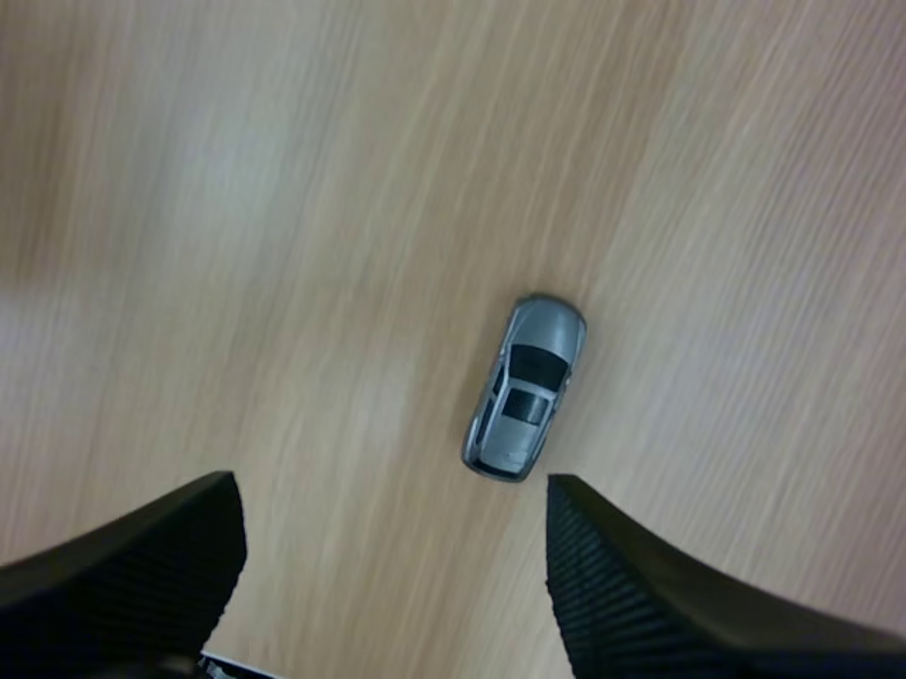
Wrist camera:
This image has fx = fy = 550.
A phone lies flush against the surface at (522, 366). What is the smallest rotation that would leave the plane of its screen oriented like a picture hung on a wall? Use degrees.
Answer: About 67°
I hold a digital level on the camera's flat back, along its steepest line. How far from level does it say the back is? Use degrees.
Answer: About 10°
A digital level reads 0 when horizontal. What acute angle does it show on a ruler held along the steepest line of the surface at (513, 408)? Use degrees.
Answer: About 1°
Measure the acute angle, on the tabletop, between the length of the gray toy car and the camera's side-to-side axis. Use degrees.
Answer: About 70°
